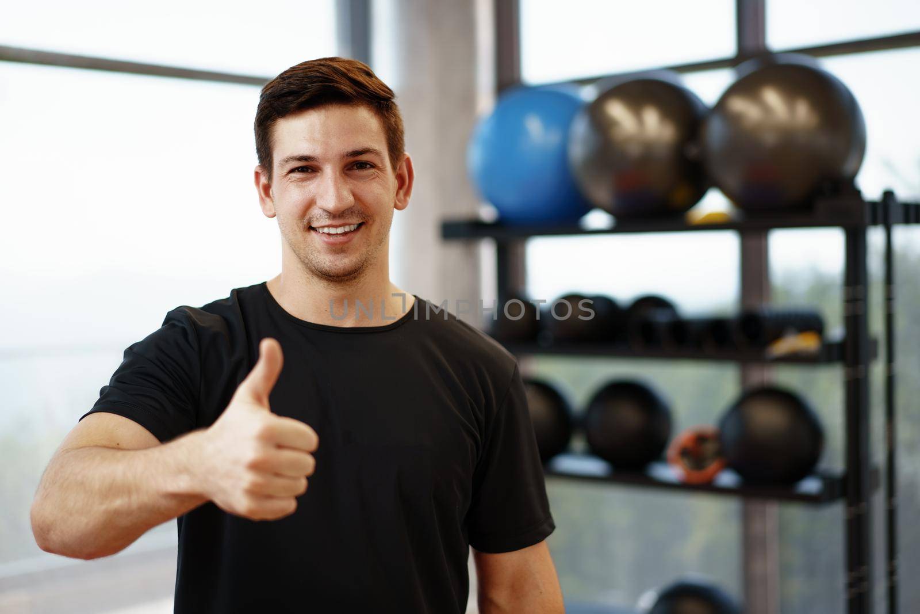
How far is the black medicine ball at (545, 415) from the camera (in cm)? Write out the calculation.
Endpoints: (527, 376), (548, 463)
Physical span ≈ 30.6 cm
Span in the image = √((548 - 527)² + (463 - 376)²) = 89 px
Focal length ≈ 900 px
Depth = focal length · physical span / span in the image = 900 · 30.6 / 89 = 309.4 cm
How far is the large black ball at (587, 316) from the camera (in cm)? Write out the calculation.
Endpoints: (542, 319), (622, 319)
Physical span ≈ 27.2 cm
Span in the image = 622 - 542 = 80 px
Depth = focal length · physical span / span in the image = 900 · 27.2 / 80 = 306.0 cm
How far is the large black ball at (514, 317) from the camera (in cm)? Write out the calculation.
Endpoints: (489, 324), (540, 324)
Physical span ≈ 18.0 cm
Span in the image = 540 - 489 = 51 px
Depth = focal length · physical span / span in the image = 900 · 18.0 / 51 = 317.6 cm
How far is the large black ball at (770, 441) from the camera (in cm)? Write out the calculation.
Endpoints: (717, 435), (824, 435)
Physical span ≈ 31.3 cm
Span in the image = 824 - 717 = 107 px
Depth = focal length · physical span / span in the image = 900 · 31.3 / 107 = 263.3 cm
